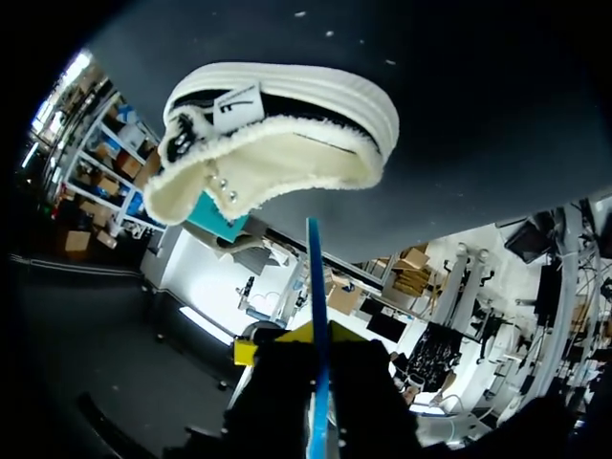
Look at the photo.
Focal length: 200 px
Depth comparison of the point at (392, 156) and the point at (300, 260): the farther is the point at (300, 260).
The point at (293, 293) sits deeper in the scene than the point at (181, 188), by 1672 millimetres.
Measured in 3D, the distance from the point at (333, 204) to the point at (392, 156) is 168 millimetres.
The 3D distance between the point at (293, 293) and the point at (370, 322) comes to 1868 millimetres.
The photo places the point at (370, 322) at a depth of 3074 millimetres.
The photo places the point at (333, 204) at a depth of 313 millimetres.
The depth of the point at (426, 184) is 157 millimetres.
